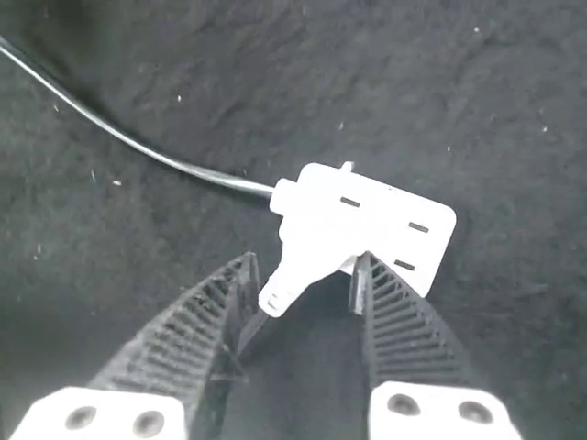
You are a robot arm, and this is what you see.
The surface at (210, 242) is at a depth of 5.9 in.
In camera coordinates, the surface at (370, 54) has a depth of 5.7 in.
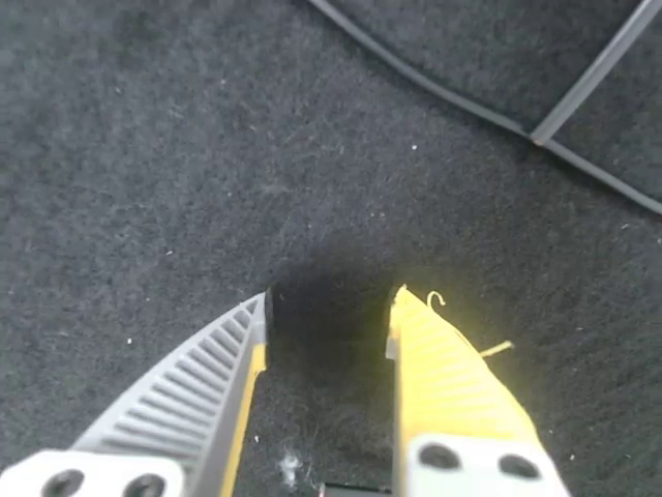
The surface at (483, 378) is at a depth of 3.6 in.
In camera coordinates, the surface at (507, 351) has a depth of 5.2 in.
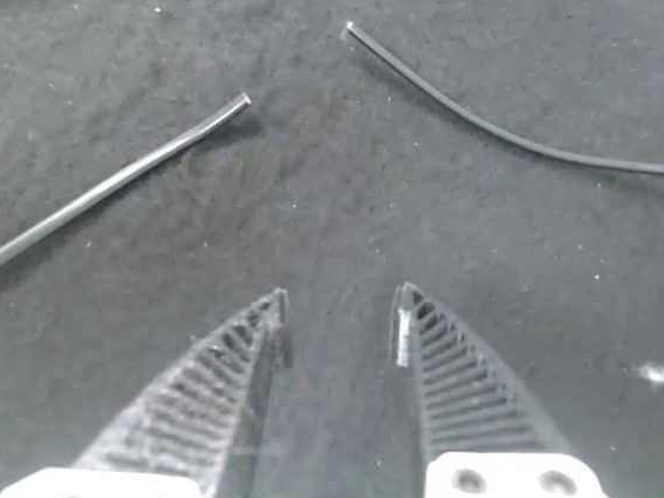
The surface at (64, 253) is at a depth of 6.7 in.
In camera coordinates, the surface at (584, 334) has a depth of 6.3 in.
